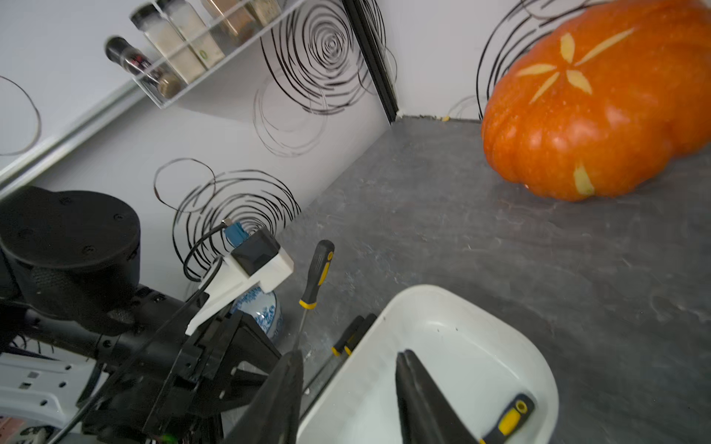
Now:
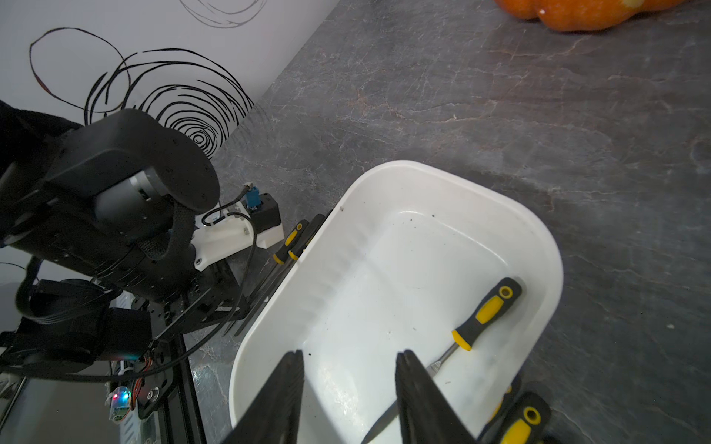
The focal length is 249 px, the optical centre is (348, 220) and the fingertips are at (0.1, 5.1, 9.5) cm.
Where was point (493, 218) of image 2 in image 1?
[504, 341]
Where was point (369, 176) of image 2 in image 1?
[404, 294]
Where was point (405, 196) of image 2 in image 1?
[433, 311]
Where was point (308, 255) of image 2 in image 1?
[357, 356]
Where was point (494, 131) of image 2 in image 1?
[501, 263]
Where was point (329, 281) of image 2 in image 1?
[370, 380]
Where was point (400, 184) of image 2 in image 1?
[430, 302]
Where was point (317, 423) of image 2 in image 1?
out of view
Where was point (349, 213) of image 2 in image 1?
[389, 322]
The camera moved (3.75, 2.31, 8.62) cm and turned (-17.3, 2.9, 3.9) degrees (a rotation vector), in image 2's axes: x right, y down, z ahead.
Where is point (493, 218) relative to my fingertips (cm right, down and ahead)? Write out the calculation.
In image 1: (504, 341)
Lens distortion: small, but non-square pixels can throw off triangulation
Depth by eye ~ 18.0 cm
Right of the camera = (x - centre x) * depth / focal length = (493 - 348) * 18.0 / 249 = 10.5 cm
Down from the camera = (y - centre y) * depth / focal length = (218 - 220) * 18.0 / 249 = -0.1 cm
Offset = (right, down, depth) - fingertips = (10.5, -0.1, 18.0) - (0.1, 5.1, 9.5) = (10.4, -5.2, 8.5) cm
If I closed now, would that point be between the fingertips? no
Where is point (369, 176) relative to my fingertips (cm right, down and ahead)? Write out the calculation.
In image 1: (404, 294)
Lens distortion: small, but non-square pixels can throw off triangulation
Depth by eye ~ 22.4 cm
Right of the camera ~ 1.9 cm
Down from the camera ~ -3.7 cm
Offset = (right, down, depth) - fingertips = (1.9, -3.7, 22.4) - (0.1, 5.1, 9.5) = (1.8, -8.8, 12.9) cm
If I closed now, would that point be between the fingertips? no
